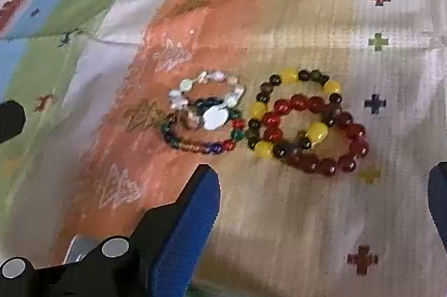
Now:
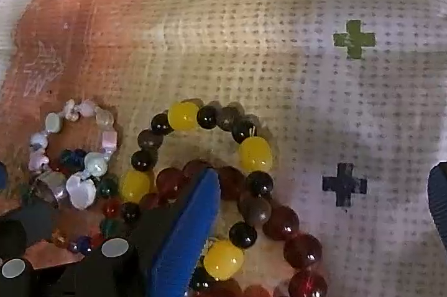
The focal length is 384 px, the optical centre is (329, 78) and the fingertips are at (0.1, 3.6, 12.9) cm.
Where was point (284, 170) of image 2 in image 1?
[345, 98]
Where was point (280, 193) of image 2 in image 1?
[344, 106]
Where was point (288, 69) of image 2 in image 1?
[345, 55]
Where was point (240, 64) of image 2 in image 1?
[319, 52]
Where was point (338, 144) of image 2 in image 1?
[372, 87]
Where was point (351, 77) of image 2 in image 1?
[377, 58]
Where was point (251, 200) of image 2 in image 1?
[330, 107]
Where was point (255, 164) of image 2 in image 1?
[332, 91]
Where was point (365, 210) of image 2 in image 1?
[386, 114]
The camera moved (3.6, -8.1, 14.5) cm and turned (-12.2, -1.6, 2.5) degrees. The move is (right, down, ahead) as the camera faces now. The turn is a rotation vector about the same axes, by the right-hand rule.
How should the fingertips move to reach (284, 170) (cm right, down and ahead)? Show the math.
Match in image 1: (345, 98)
Lens distortion: small
With the camera's turn undone = (345, 98) rotated by (12.2, 1.6, -2.5) degrees = (355, 15)
Disparity in y = 15 - 170 = -155 px
Pixels from centre = 15 - 78 = -63 px
Depth = (focal length * move down - pixels from centre * move ahead) / disparity = (384 * (-8.1) - (-63) * 14.5) / (-155) = (-3110.4 - (-913.5)) / (-155) = -2196.9 / (-155) = 14.2 cm
Right of the camera = (x - centre x) * depth / focal length = (284 - 329) * 14.2 / 384 = -1.7 cm
Down from the camera = (y - centre y) * depth / focal length = (170 - 78) * 14.2 / 384 = 3.4 cm
From the fingertips = (right, down, depth) - fingertips = (-1.7, 3.4, 14.2) - (0.1, 3.6, 12.9) = (-1.8, -0.2, 1.3) cm
Between the fingers? maybe
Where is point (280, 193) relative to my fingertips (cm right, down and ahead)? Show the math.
Match in image 1: (344, 106)
Lens distortion: small
With the camera's turn undone = (344, 106) rotated by (12.2, 1.6, -2.5) degrees = (354, 23)
Disparity in y = 23 - 193 = -170 px
Pixels from centre = 23 - 78 = -55 px
Depth = (focal length * move down - pixels from centre * move ahead) / disparity = (384 * (-8.1) - (-55) * 14.5) / (-170) = (-3110.4 - (-797.5)) / (-170) = -2312.9 / (-170) = 13.6 cm
Right of the camera = (x - centre x) * depth / focal length = (280 - 329) * 13.6 / 384 = -1.7 cm
Down from the camera = (y - centre y) * depth / focal length = (193 - 78) * 13.6 / 384 = 4.1 cm
From the fingertips = (right, down, depth) - fingertips = (-1.7, 4.1, 13.6) - (0.1, 3.6, 12.9) = (-1.8, 0.5, 0.7) cm
Between the fingers? maybe
